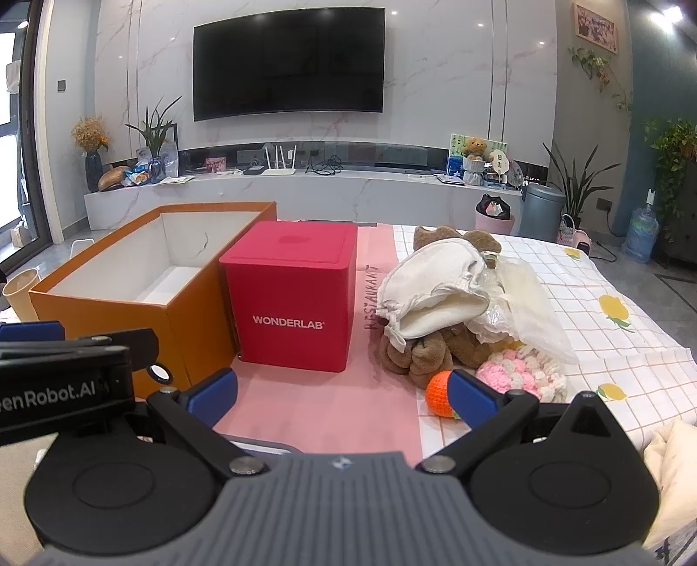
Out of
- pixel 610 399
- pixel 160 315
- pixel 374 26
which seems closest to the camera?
pixel 160 315

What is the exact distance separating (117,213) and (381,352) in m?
2.33

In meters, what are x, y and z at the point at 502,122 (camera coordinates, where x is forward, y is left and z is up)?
(1.650, -0.984, 1.057)

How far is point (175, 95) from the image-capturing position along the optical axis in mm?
1670

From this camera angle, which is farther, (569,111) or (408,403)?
(569,111)

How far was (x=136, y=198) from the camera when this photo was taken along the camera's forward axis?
1.80m

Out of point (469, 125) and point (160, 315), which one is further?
point (469, 125)

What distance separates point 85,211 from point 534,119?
11.012ft

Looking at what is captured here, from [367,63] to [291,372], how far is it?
179.9 centimetres

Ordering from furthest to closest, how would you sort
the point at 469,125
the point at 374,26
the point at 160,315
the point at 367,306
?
the point at 469,125, the point at 374,26, the point at 367,306, the point at 160,315

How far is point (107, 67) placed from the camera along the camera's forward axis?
4.976ft

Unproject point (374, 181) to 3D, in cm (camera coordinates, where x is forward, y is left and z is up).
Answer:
(169.1, -16.4, 60.1)

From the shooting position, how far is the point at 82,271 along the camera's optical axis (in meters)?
0.30

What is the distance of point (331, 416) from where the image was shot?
270mm

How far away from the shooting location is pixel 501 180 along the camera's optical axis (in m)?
1.72

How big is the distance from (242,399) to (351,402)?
0.327ft

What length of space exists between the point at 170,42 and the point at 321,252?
2.34m

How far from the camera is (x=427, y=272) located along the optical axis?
363 millimetres

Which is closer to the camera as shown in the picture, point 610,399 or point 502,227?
point 610,399

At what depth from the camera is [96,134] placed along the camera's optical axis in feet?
5.41

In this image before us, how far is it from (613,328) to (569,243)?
4.823ft

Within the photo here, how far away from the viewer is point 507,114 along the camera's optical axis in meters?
1.62

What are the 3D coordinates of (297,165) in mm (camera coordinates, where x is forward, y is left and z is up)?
(1894, 285, 785)
